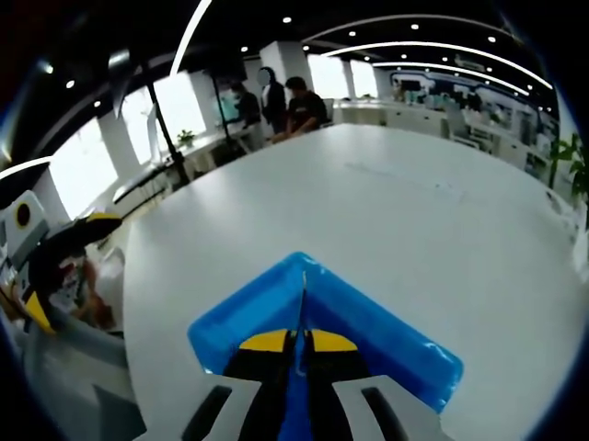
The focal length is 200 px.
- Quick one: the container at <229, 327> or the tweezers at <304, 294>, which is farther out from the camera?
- The tweezers
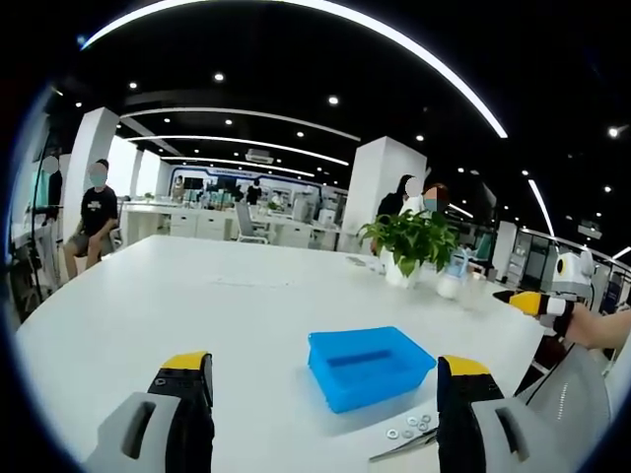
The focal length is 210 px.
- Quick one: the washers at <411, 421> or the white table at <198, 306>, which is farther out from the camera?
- The white table
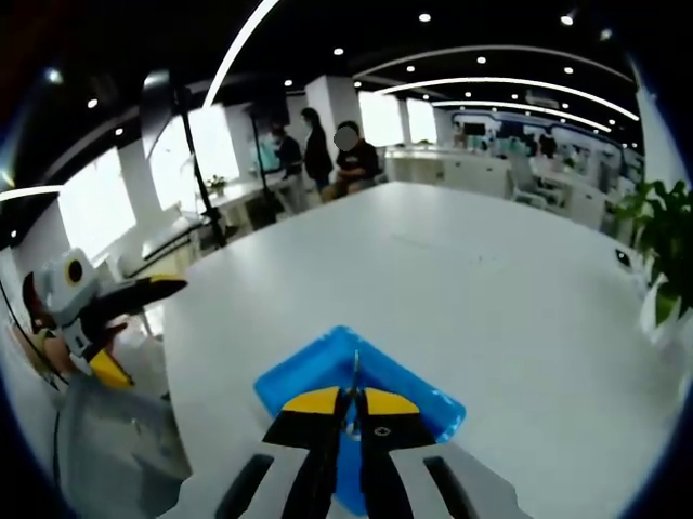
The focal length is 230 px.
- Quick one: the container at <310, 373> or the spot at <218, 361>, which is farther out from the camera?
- The spot at <218, 361>
